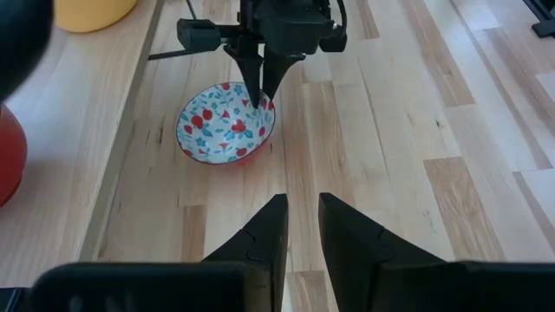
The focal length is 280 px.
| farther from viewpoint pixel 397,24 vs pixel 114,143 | pixel 397,24 |
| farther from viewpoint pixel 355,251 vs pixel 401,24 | pixel 401,24 |
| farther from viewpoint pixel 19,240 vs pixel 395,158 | pixel 395,158 |
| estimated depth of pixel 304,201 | 32.9 cm |
